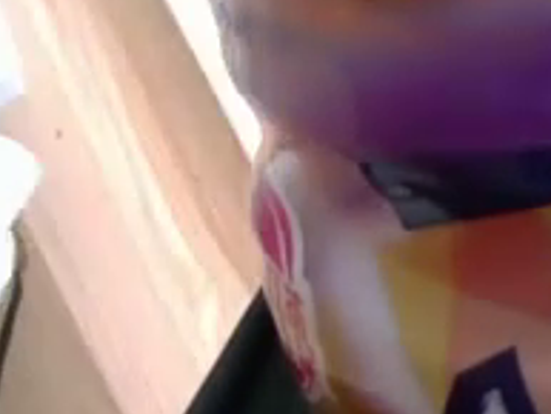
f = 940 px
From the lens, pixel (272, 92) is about 66 millimetres away.
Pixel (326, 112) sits 62 millimetres from the camera.
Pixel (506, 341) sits 63 millimetres from the camera.
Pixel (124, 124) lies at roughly 612 millimetres from the camera.
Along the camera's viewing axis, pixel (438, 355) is 66 millimetres out.
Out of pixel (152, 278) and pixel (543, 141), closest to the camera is pixel (543, 141).
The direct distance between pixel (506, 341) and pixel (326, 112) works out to 20 millimetres.
